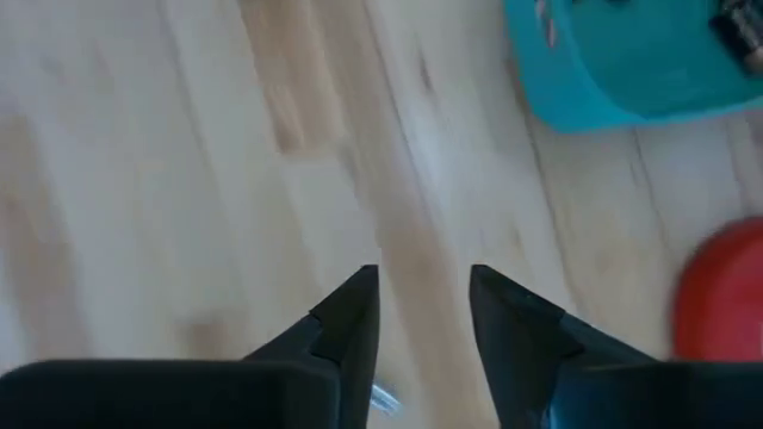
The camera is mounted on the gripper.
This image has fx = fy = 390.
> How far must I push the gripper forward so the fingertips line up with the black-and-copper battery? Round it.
~7 inches.
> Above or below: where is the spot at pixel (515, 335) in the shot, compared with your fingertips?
Below.
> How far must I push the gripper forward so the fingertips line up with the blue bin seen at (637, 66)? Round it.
~7 inches.
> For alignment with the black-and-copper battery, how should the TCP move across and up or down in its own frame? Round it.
Right 9 inches / up 3 inches.
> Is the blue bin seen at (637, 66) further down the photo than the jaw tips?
No.
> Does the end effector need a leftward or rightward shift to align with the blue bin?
Right.
